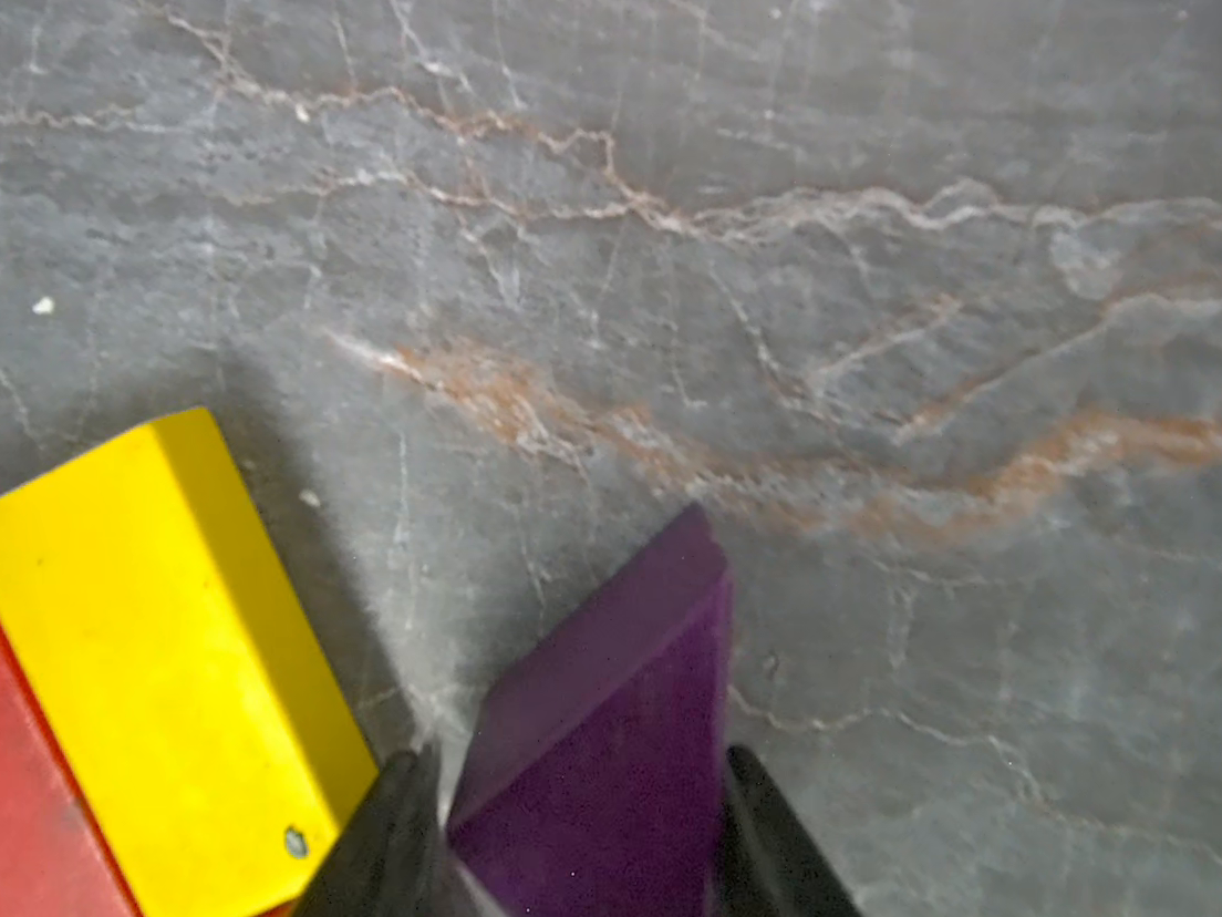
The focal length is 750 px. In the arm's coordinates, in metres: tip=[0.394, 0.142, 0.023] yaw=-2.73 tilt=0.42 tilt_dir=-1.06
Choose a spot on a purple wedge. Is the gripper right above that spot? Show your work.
Purple wedge: at (600, 768)
Where the gripper would land: (575, 785)
Gap right in the image ≈ 0.003 m
Gap up in the image ≈ 0.010 m
Image right, in the arm's axes = (cos(yaw), sin(yaw)) = (cos(-2.73), sin(-2.73)) = (-0.916, -0.400)
Image up, in the arm's axes = (-sin(yaw), cos(yaw)) = (0.400, -0.916)
Move = gap right × image right + gap up × image up = 0.003 × (-0.916, -0.400) + 0.010 × (0.400, -0.916) = (0.001, -0.010) m
New position = tip + move = (0.394, 0.142) + (0.001, -0.010) = (0.395, 0.132) m
Distance to move = √(0.001² + (-0.010)²) = 0.010 m
Lined up (within 0.02 m)? 0.010 < 0.02, so yes
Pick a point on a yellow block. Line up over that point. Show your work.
Yellow block: at (151, 677)
Where the gripper would land: (575, 785)
Gap right in the image ≈ -0.056 m
Gap up in the image ≈ 0.011 m
Image right, in the arm's axes = (cos(yaw), sin(yaw)) = (cos(-2.73), sin(-2.73)) = (-0.916, -0.400)
Image up, in the arm's axes = (-sin(yaw), cos(yaw)) = (0.400, -0.916)
Move = gap right × image right + gap up × image up = -0.056 × (-0.916, -0.400) + 0.011 × (0.400, -0.916) = (0.056, 0.012) m
New position = tip + move = (0.394, 0.142) + (0.056, 0.012) = (0.450, 0.154) m
Distance to move = √(0.056² + 0.012²) = 0.057 m
Lined up to begin with (within 0.02 m)? 0.057 ≥ 0.02, so no
